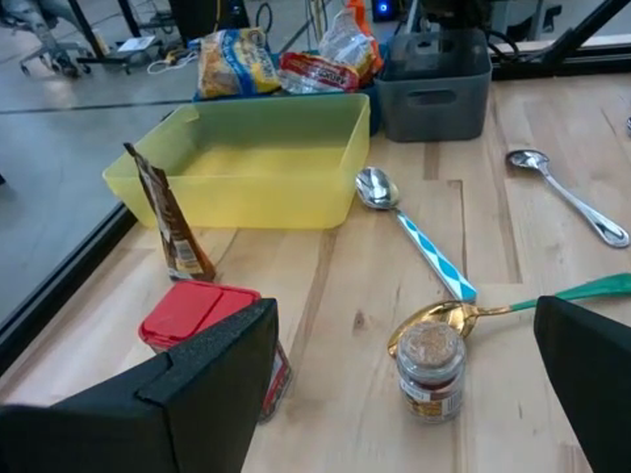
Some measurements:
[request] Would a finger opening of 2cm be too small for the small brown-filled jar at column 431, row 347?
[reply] Yes.
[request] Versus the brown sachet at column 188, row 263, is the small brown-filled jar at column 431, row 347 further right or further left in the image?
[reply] Right.
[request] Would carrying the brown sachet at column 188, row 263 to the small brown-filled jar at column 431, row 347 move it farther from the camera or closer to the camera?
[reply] Closer.
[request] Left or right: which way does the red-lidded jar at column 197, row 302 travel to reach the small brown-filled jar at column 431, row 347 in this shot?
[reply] Right.
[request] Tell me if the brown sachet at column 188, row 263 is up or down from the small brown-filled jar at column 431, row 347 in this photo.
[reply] Up.
